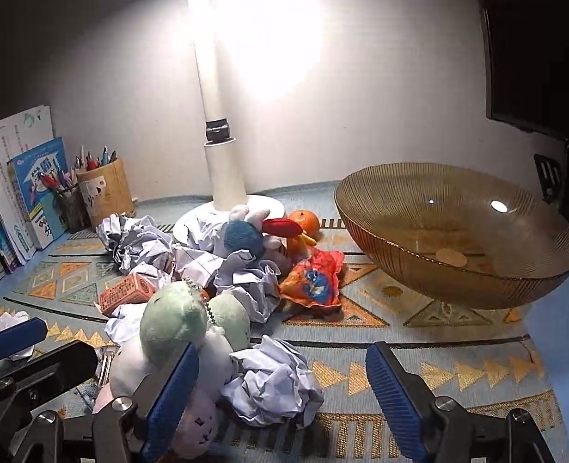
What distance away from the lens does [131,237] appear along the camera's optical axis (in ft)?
0.987

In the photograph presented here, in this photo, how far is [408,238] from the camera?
1.059 ft

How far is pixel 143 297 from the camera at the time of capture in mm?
188

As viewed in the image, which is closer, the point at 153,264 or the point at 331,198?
the point at 153,264

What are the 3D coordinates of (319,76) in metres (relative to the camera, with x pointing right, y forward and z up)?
(0.051, 0.378, 0.233)

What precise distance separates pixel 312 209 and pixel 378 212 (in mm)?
113

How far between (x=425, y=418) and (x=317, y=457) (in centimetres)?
9.9

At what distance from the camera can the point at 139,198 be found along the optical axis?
0.526m

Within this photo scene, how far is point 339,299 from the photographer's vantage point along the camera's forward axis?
246 mm

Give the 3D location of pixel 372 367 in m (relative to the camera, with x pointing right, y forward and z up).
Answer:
(0.037, 0.105, -0.056)

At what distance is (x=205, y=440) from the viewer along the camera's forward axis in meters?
0.121

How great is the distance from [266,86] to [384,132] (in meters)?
0.191

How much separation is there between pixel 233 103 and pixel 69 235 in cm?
42.8

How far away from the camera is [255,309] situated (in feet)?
0.688

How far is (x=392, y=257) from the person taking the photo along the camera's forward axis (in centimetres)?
18.9

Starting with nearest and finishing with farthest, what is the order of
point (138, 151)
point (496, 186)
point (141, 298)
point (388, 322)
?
point (141, 298), point (388, 322), point (496, 186), point (138, 151)

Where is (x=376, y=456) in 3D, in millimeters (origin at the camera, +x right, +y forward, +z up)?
(55, 118, -125)

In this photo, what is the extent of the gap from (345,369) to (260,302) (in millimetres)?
82

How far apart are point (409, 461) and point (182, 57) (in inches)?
22.00

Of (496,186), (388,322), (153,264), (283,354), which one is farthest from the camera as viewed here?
(496,186)

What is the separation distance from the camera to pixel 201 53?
1.031 ft

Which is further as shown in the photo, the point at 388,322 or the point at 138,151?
the point at 138,151

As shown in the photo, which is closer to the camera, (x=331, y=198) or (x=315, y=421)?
(x=315, y=421)
